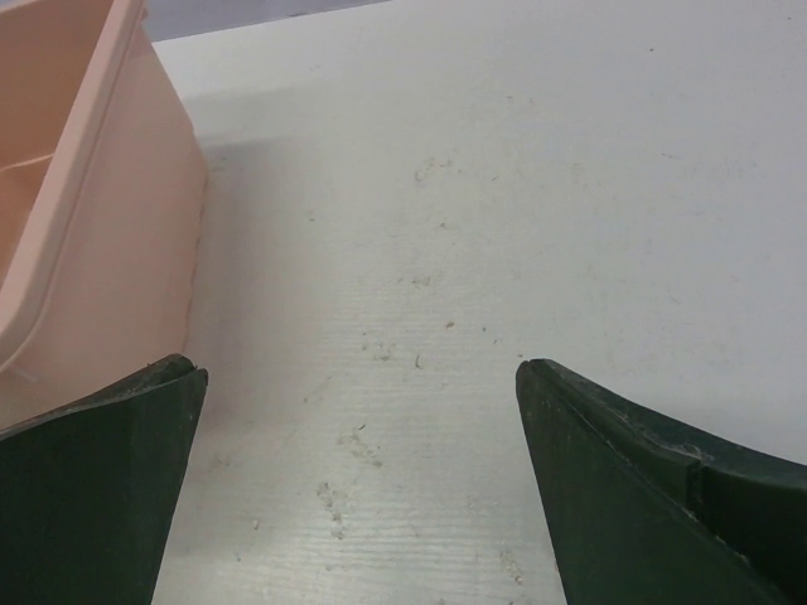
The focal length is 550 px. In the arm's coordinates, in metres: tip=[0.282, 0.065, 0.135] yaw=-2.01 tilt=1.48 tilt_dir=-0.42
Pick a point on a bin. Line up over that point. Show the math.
Bin: pixel (22, 167)
Where the gripper would land: (431, 499)
Offset right in the picture ≈ -0.300 m
Offset up in the picture ≈ 0.265 m
Picture right, in the arm's axes = (cos(yaw), sin(yaw)) = (cos(-2.01), sin(-2.01)) = (-0.425, -0.905)
Picture up, in the arm's axes = (-sin(yaw), cos(yaw)) = (0.905, -0.425)
Move = offset right × picture right + offset up × picture up = -0.300 × (-0.425, -0.905) + 0.265 × (0.905, -0.425) = (0.367, 0.159) m
Goal = tip + move = (0.282, 0.065) + (0.367, 0.159) = (0.649, 0.224) m
Length of the move = √(0.367² + 0.159²) = 0.400 m
Lined up before the move (within 0.02 m)? 0.400 ≥ 0.02, so no
